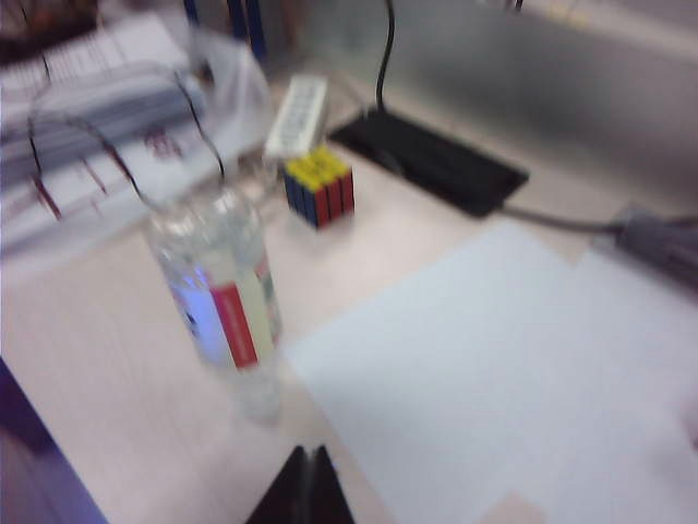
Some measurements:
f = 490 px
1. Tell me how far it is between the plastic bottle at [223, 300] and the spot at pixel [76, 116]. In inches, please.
18.0 inches
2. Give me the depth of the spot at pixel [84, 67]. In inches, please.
27.0 inches
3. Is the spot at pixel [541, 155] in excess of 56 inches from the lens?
No
